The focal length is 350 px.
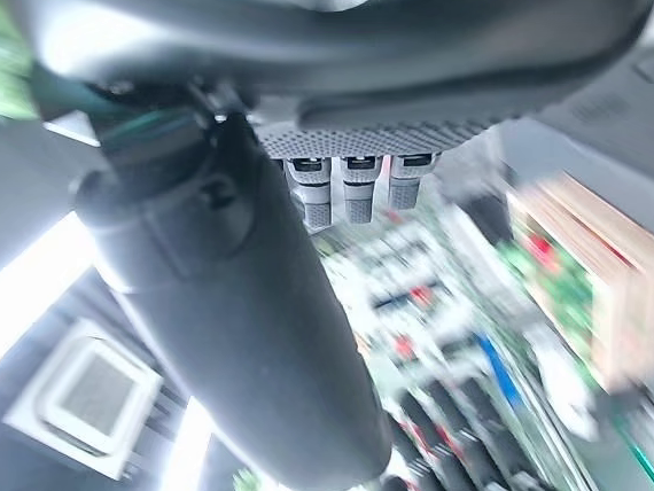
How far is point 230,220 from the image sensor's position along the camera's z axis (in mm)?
53

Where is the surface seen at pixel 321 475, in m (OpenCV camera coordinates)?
(-0.001, 0.056, 0.082)

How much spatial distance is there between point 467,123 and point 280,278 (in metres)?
0.043

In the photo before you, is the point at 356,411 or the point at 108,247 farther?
the point at 356,411

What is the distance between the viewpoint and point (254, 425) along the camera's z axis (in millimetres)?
70

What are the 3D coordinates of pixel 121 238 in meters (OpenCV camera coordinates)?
(-0.030, -0.001, 0.049)

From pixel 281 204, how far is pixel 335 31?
0.091ft

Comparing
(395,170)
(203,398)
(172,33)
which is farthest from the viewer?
(395,170)

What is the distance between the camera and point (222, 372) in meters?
0.062

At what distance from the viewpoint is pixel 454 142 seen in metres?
0.093

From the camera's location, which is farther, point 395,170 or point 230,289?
point 395,170

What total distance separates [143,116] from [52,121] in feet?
0.039

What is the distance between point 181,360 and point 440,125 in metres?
0.066

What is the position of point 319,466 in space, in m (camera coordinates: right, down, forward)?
(-0.002, 0.053, 0.080)

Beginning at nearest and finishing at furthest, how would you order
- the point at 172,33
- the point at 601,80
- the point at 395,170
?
the point at 172,33 → the point at 395,170 → the point at 601,80

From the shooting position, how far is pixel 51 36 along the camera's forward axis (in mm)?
40

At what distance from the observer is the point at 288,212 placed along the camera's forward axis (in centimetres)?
6.4

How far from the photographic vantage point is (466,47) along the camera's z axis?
46 millimetres

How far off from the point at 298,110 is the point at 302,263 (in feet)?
0.088

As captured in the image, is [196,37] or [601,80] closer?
[196,37]

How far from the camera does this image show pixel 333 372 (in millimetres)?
71

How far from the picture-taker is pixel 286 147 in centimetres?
9.3

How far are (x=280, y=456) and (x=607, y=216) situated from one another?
87.7cm
